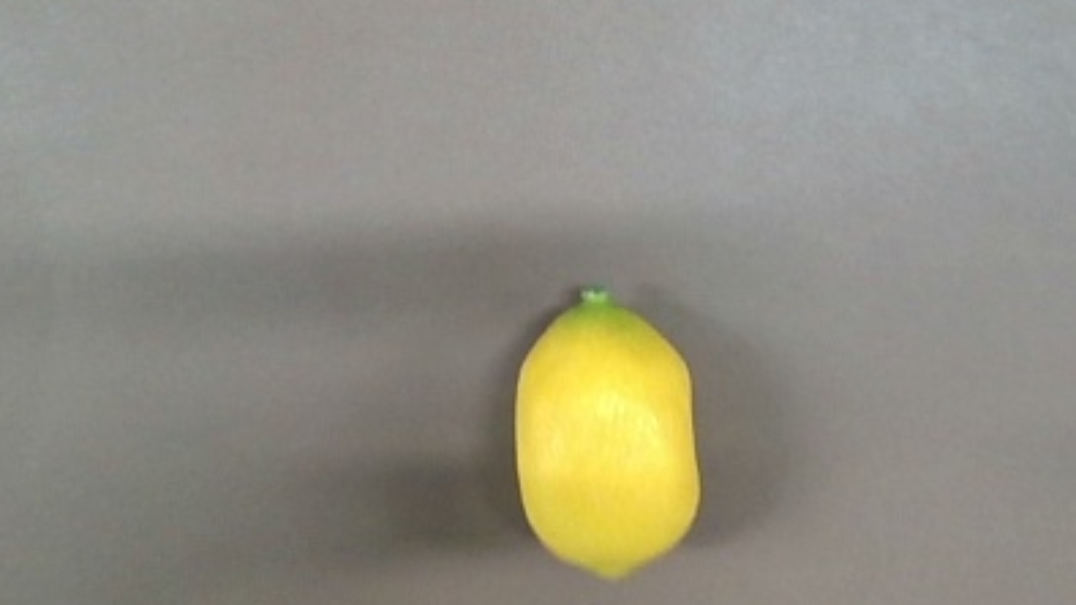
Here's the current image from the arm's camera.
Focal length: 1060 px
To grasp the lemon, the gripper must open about 54 mm.
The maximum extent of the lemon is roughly 90 mm.
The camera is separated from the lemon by 305 mm.
